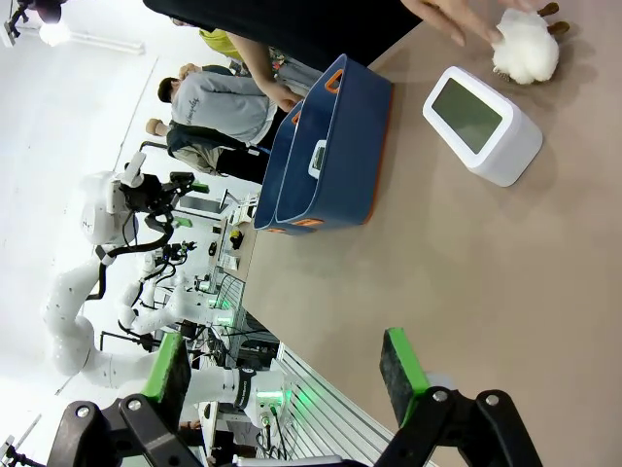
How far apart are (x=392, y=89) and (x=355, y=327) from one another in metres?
0.383

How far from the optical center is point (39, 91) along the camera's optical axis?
3.513 metres

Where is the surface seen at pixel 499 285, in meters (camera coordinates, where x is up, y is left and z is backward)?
(-0.039, -0.162, -0.273)

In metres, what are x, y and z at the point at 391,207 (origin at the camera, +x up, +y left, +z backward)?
(0.044, -0.108, -0.469)

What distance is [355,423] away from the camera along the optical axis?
26.27 inches

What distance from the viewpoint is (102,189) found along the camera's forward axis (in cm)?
69.8

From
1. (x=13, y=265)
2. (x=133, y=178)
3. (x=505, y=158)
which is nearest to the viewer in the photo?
(x=505, y=158)

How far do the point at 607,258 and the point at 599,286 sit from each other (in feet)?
0.067

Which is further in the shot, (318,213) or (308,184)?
(308,184)

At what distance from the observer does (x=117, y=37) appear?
3.685 metres

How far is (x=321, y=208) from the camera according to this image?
49.2 centimetres

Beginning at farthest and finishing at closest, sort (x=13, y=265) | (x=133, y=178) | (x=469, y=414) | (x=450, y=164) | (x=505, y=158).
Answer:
(x=13, y=265)
(x=133, y=178)
(x=450, y=164)
(x=505, y=158)
(x=469, y=414)

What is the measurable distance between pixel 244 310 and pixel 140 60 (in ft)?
13.256

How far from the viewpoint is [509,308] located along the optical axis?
25.6 centimetres

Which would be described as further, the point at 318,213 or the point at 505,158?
the point at 318,213

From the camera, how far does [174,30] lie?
366.5 centimetres

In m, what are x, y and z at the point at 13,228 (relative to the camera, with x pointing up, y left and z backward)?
(0.165, 4.066, -3.548)

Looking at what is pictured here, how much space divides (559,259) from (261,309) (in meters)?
0.822

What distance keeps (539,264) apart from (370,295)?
25.5 centimetres

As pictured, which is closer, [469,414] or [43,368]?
[469,414]

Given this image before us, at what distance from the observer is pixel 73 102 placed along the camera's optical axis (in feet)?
12.349

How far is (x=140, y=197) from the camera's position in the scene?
2.264ft

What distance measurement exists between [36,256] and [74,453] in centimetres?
521.1
